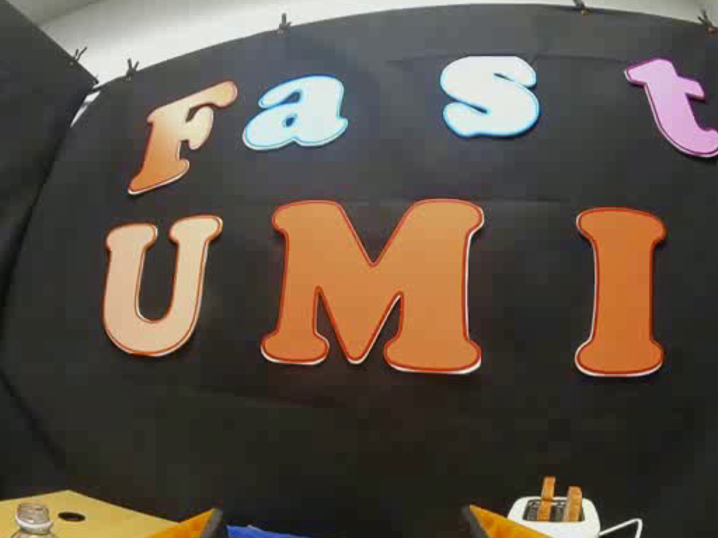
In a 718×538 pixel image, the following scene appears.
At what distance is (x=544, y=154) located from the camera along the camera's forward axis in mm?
741

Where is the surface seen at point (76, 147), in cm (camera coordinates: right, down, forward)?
(-86.3, -45.8, 114.9)

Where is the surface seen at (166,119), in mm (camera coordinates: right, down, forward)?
(-512, -475, 1079)

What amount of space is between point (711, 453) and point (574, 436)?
26.0 cm

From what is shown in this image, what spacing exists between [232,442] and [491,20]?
1234mm

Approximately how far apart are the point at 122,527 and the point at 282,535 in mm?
314

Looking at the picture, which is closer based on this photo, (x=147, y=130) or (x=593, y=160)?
(x=593, y=160)

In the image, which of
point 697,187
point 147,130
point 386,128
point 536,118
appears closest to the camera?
point 697,187

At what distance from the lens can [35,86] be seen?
1110 mm

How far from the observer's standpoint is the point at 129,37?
1.529 m

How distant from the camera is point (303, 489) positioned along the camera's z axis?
669 millimetres

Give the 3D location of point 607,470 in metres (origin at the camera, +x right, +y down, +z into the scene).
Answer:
(0.399, 0.343, 0.558)

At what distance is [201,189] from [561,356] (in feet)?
2.626

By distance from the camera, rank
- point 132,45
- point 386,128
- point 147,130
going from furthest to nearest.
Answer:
point 132,45, point 147,130, point 386,128

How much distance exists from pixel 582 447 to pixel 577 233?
1.265 ft

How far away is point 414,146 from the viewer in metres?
0.832

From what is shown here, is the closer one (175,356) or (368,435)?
(368,435)

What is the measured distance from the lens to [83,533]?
1.791 ft

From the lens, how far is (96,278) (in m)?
0.908

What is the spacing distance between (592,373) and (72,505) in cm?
103.5

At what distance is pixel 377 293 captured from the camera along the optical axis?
73.5 cm

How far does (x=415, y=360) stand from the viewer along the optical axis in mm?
686

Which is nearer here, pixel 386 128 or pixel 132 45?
pixel 386 128
